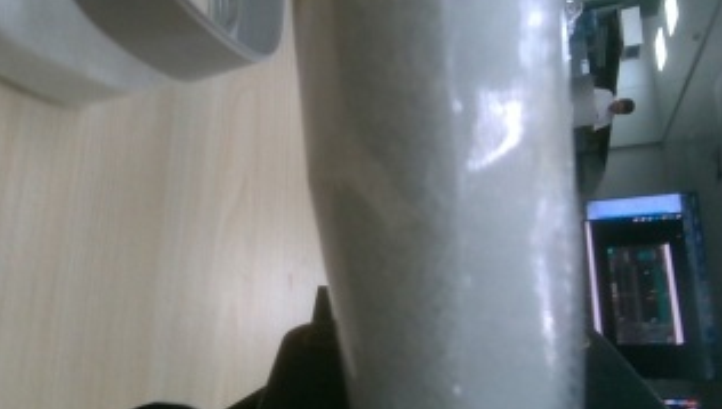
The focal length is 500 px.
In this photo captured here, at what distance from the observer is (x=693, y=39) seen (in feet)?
8.431

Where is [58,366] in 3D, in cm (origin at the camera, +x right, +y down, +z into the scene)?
(-12.9, 7.0, 21.0)

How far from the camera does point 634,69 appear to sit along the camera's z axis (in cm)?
276.4

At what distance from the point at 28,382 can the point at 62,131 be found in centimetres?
10.8

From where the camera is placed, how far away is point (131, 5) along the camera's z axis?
0.154 metres

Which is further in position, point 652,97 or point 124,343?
point 652,97

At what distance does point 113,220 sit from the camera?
24.4 centimetres

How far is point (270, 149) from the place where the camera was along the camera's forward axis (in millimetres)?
381

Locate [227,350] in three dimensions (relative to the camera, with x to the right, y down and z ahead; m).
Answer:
(-0.085, 0.093, 0.313)

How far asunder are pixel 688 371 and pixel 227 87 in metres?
2.878

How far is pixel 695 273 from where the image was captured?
7.721ft

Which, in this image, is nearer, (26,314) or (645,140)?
(26,314)

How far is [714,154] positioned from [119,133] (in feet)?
9.772

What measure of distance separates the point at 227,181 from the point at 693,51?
9.812ft

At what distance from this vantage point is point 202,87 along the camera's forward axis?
31.4 cm

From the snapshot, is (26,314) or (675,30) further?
(675,30)

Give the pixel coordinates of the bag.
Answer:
[451, 202]

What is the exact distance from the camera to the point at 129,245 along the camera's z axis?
251 mm
